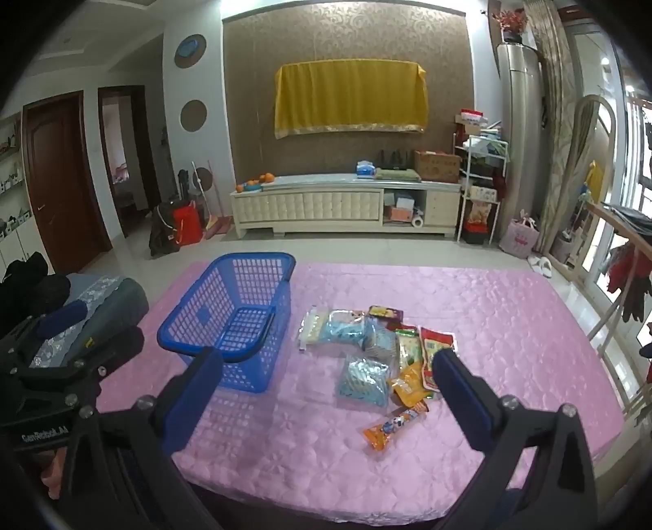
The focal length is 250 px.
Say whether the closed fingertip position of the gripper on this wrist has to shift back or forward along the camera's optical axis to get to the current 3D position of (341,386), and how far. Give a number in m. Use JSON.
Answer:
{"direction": "forward", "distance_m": 0.231}

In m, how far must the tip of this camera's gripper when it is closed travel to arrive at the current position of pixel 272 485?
0.269

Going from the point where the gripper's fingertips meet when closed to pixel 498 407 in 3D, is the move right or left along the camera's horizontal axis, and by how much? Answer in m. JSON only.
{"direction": "right", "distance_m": 0.058}

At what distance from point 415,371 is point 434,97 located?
6.655 feet

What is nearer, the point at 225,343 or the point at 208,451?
the point at 208,451

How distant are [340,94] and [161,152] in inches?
106.24

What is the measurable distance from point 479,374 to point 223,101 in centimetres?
236.7

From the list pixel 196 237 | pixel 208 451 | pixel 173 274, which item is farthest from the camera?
pixel 196 237

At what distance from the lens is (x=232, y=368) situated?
31.2 centimetres

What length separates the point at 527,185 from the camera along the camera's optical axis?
1.339 meters

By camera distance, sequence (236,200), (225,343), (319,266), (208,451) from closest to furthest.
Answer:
(208,451)
(225,343)
(319,266)
(236,200)

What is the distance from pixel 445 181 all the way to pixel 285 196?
117.9cm

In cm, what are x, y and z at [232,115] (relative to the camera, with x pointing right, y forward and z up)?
(-81.2, 169.8, 138.6)

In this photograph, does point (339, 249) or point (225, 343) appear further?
point (339, 249)

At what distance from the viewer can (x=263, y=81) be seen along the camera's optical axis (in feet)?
4.960

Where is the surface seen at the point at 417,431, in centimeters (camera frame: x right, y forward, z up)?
(13.1, 29.3, -22.3)

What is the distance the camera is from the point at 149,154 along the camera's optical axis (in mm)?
2581

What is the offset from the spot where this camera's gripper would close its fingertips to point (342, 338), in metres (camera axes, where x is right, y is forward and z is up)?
(0.026, 0.299, -0.071)

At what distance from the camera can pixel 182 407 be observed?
6.5 centimetres

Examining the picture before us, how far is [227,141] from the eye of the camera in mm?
1799

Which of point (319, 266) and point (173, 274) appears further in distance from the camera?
point (173, 274)

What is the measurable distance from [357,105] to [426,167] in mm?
692

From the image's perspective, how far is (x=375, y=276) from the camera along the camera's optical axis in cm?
62.6

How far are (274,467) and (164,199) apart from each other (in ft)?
12.583

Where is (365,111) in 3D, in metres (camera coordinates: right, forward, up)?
(0.283, 1.550, 1.242)

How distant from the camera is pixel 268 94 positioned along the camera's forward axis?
1.580 metres

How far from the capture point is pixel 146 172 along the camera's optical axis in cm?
271.5
